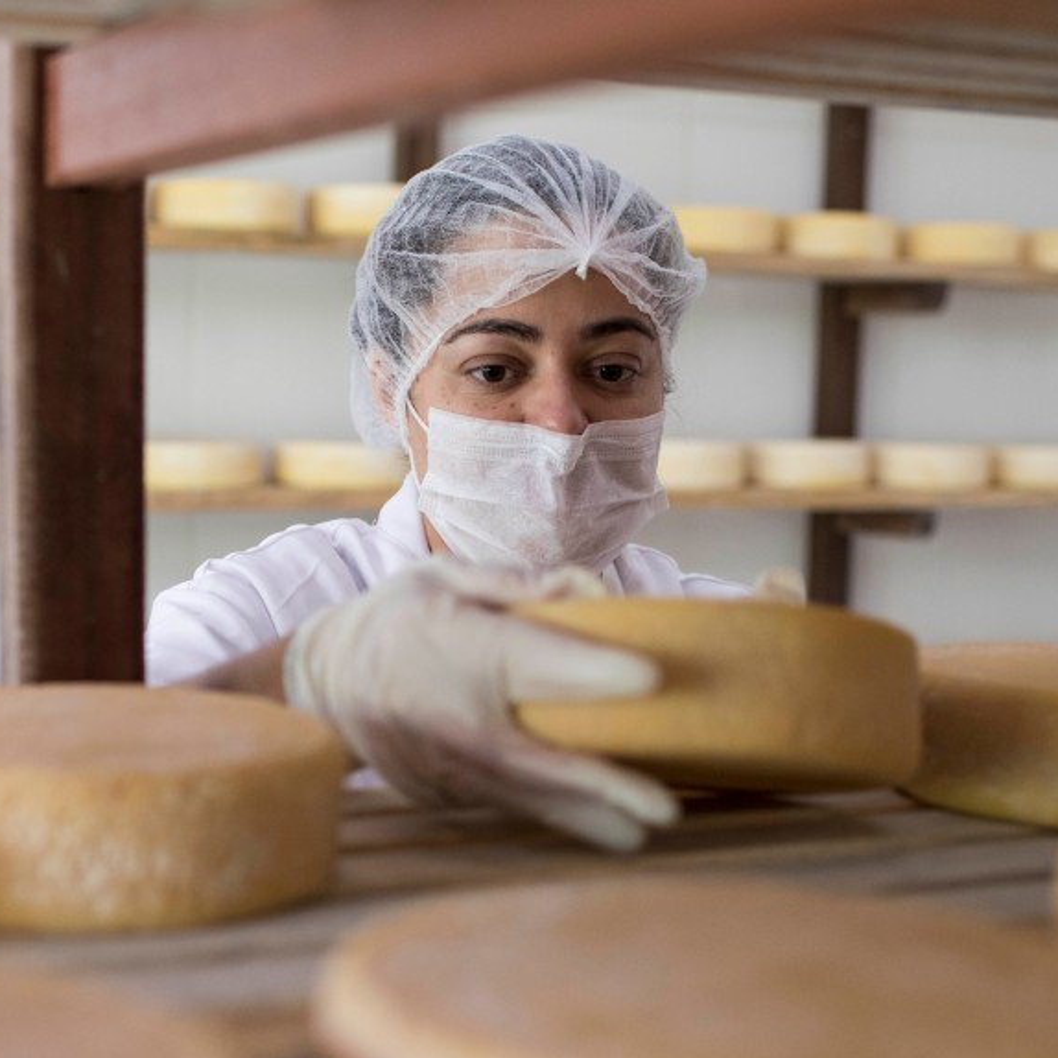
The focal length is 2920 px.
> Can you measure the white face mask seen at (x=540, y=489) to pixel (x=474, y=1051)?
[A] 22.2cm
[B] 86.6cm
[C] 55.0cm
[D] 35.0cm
[B]
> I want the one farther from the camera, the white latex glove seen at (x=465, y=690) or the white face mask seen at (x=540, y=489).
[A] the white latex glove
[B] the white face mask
[B]
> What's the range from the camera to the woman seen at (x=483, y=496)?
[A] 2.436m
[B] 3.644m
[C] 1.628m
[C]
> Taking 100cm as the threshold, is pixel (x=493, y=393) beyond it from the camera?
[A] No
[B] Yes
[B]
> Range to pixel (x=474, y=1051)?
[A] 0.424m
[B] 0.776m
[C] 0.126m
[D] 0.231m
[B]
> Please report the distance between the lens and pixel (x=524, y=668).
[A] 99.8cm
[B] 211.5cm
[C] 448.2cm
[A]
